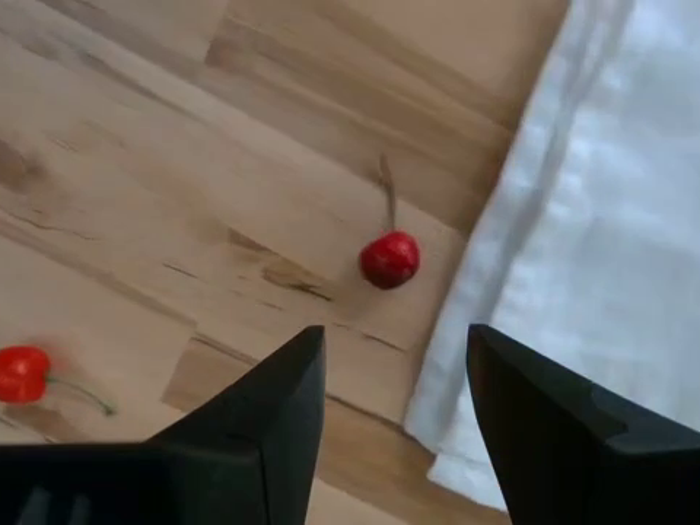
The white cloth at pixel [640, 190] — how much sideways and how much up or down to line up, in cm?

Right by 9.4cm; up by 2.0cm

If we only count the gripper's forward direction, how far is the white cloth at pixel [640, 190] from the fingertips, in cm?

About 7.7cm

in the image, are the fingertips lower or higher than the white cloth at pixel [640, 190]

Lower

